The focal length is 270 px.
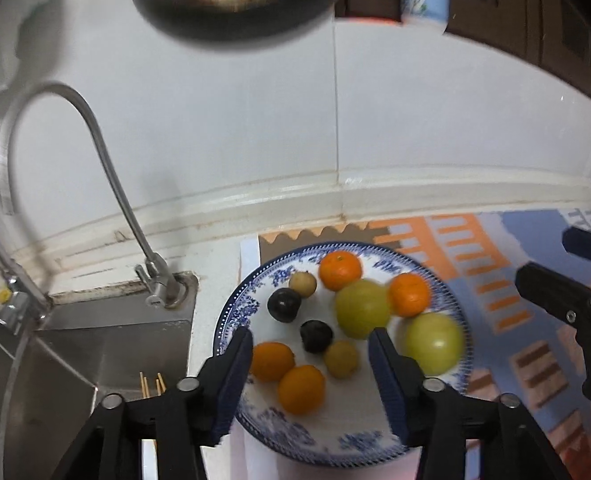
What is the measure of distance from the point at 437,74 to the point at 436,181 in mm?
147

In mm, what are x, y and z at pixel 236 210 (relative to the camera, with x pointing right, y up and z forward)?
(-72, 37, 326)

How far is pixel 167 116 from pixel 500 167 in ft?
1.53

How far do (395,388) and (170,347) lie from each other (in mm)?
286

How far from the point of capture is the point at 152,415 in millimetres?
63

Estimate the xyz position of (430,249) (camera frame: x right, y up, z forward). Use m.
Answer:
(0.156, -0.009, 0.288)

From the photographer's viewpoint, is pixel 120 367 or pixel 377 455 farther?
pixel 120 367

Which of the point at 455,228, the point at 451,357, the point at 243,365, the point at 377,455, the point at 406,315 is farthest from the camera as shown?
the point at 455,228

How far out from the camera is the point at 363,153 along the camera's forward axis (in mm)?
312

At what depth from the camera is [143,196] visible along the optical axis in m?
0.31

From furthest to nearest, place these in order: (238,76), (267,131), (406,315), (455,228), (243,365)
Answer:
(455,228) → (267,131) → (238,76) → (406,315) → (243,365)

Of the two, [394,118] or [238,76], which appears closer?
[238,76]

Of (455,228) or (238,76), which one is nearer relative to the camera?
(238,76)

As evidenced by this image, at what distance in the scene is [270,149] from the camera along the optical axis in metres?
0.30

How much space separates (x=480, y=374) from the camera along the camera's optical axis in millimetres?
167

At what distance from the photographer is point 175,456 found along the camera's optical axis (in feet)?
0.15

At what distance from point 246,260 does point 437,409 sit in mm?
264

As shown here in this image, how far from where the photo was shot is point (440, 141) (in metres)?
0.30

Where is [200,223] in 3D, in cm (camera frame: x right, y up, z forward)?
(-11.9, 2.2, 32.9)

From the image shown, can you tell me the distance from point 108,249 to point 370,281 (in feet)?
1.16

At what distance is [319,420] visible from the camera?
0.16 m

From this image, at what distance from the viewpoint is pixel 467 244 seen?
288mm

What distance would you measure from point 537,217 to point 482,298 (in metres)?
0.25
